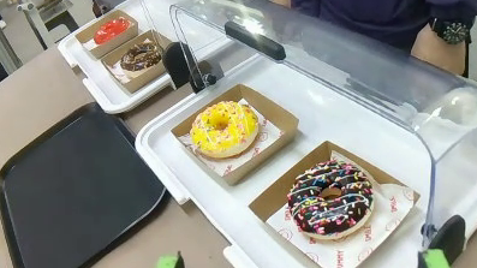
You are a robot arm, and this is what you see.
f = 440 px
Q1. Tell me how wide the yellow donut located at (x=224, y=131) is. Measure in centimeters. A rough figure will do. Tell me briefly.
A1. 9cm

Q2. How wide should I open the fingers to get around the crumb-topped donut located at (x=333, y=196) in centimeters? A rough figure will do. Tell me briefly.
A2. 9cm or so.

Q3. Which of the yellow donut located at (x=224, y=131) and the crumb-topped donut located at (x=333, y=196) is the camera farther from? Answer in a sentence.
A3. The yellow donut sits farther back.

